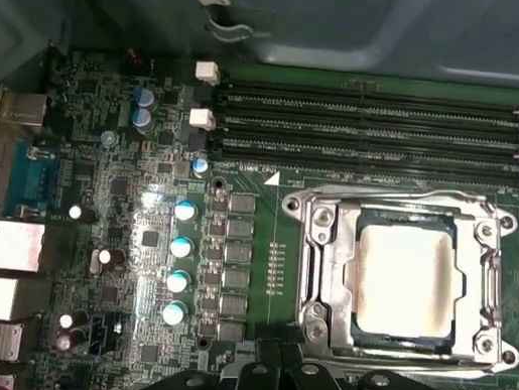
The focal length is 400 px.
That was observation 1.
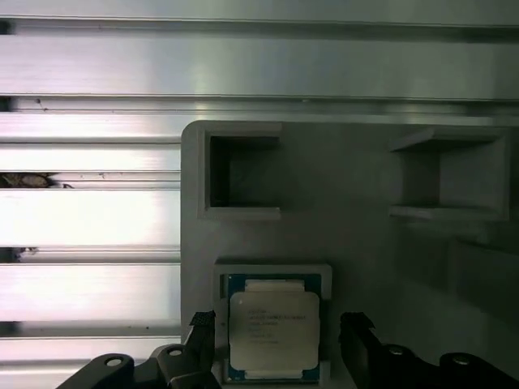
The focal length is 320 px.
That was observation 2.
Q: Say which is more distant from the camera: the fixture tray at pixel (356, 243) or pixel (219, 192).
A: fixture tray at pixel (356, 243)
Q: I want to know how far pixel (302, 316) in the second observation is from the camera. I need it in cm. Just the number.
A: 15.2
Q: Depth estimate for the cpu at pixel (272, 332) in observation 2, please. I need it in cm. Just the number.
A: 15.2
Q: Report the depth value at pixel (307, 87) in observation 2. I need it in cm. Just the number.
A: 17.0
